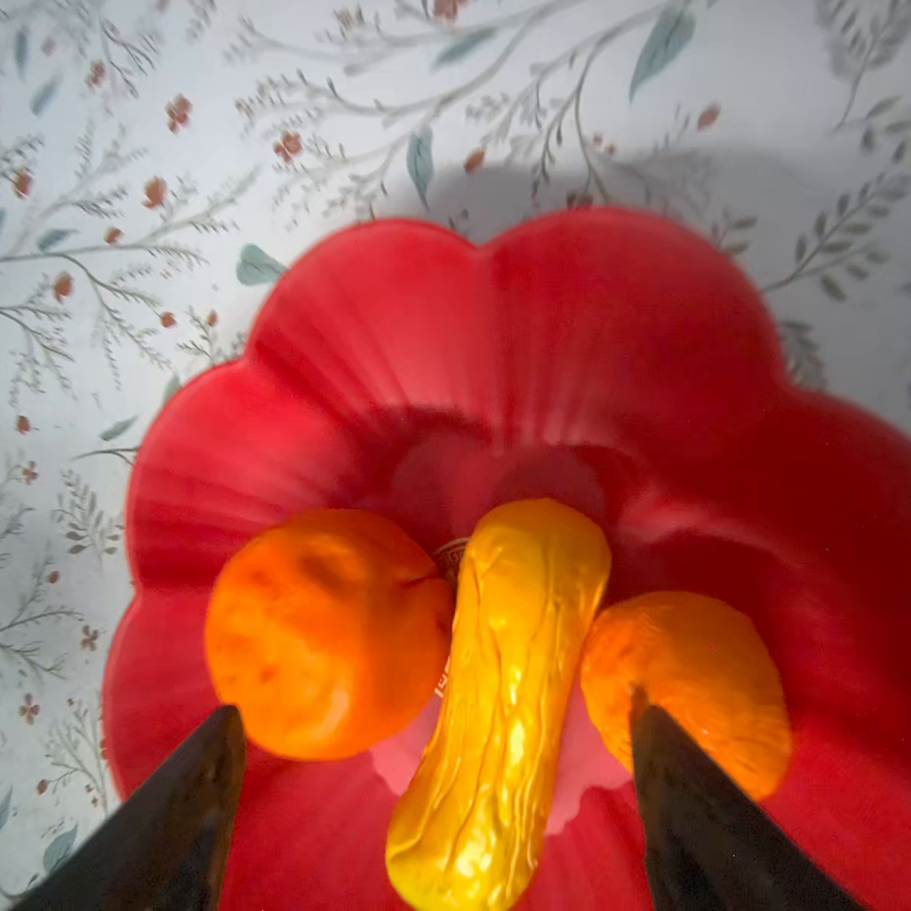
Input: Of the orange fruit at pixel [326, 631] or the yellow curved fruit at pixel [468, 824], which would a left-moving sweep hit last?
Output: the orange fruit
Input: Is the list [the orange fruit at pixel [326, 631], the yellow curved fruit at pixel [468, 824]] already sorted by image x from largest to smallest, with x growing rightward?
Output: no
